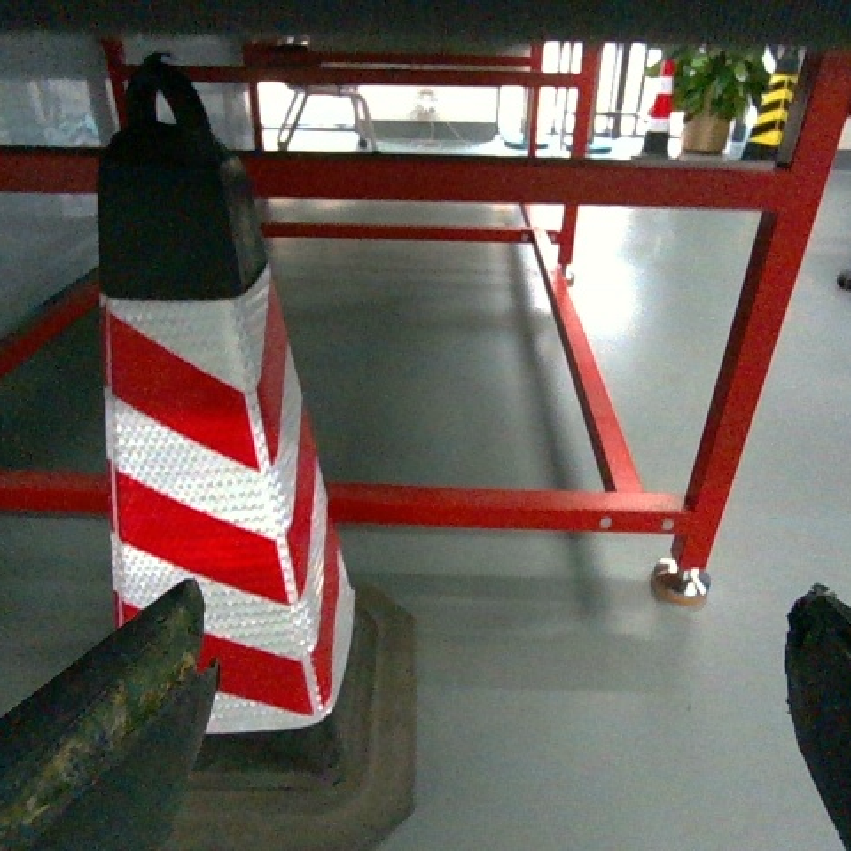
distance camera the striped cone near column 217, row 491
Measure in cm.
57.5
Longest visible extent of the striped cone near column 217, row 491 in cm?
52.9
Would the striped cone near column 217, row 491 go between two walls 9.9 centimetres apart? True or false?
False.
